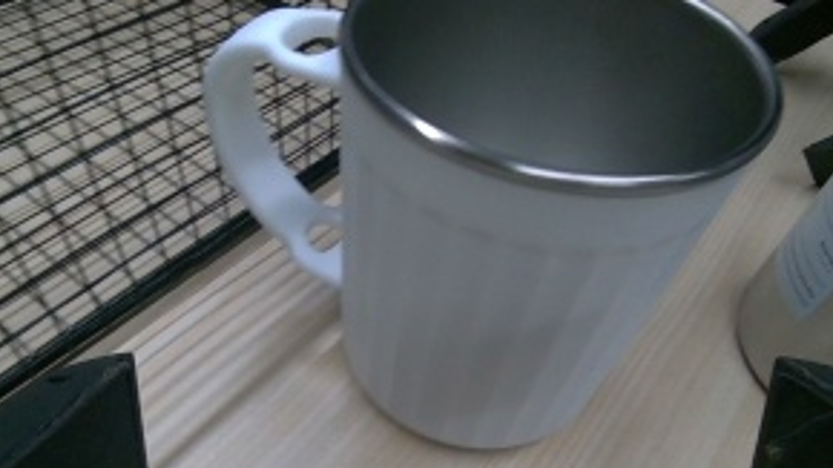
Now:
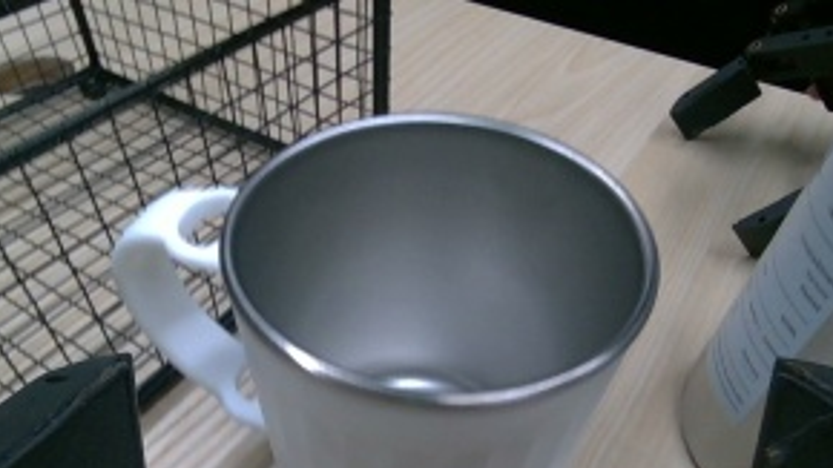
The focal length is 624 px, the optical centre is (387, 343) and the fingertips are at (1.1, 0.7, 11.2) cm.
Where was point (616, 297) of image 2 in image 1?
[726, 128]
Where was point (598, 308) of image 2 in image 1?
[703, 138]
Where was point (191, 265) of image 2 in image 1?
[297, 74]
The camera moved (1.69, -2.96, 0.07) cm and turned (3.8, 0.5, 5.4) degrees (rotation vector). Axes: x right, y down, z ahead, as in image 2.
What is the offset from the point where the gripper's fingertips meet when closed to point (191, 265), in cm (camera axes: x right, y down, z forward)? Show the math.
In image 1: (297, 74)
Lens distortion: small
Corrected for the turn = (297, 74) rotated by (-3.8, -0.5, -5.4) degrees = (271, 131)
Parallax in y = 131 - 265 = -134 px
Pixels from centre = 131 - 343 = -212 px
Depth = (focal length * move down - pixels from centre * move ahead) / parallax = (624 * (-2.96) - (-212) * 0.07) / (-134) = (-1847.04 - (-14.84)) / (-134) = -1832.2 / (-134) = 13.7 cm
Right of the camera = (x - centre x) * depth / focal length = (191 - 387) * 13.7 / 624 = -4.3 cm
Down from the camera = (y - centre y) * depth / focal length = (265 - 343) * 13.7 / 624 = -1.7 cm
From the fingertips = (right, down, depth) - fingertips = (-4.3, -1.7, 13.7) - (1.1, 0.7, 11.2) = (-5.4, -2.4, 2.5) cm
Between the fingers? no
